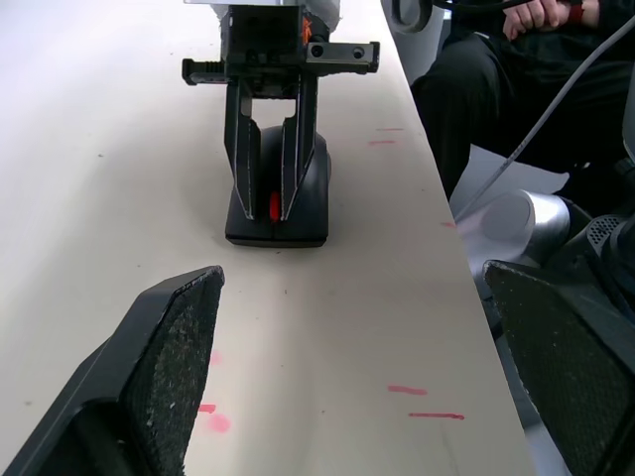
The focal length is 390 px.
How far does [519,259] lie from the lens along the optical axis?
396 mm

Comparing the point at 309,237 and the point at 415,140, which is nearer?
the point at 309,237

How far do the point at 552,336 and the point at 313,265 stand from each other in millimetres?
150

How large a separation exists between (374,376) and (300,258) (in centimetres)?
7.7

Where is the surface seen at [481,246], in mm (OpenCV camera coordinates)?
(182, 11, 437)

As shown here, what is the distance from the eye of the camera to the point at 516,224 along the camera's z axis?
1.332 feet

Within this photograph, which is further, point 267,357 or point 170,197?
point 170,197

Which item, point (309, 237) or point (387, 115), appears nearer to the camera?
point (309, 237)

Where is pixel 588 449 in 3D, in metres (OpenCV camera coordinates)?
(0.046, 0.036, 0.066)

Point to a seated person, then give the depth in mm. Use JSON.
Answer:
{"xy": [537, 59], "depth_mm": 857}

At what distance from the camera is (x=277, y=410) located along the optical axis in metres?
0.166

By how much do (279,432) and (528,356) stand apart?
11.2cm

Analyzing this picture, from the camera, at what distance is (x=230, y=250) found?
0.223 metres

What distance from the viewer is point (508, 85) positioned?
860 millimetres

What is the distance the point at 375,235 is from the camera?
9.08 inches

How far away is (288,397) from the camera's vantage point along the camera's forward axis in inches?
6.67

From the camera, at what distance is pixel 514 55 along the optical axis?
866 mm

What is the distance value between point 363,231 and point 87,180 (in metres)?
0.196
